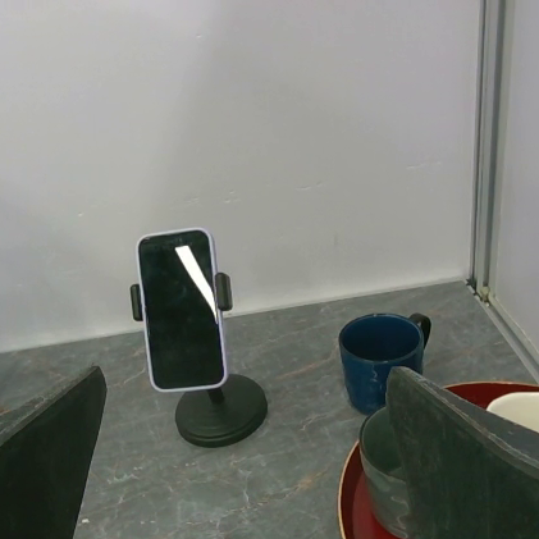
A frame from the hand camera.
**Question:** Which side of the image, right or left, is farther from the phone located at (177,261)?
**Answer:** Right

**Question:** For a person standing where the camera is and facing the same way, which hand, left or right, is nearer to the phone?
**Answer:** Left

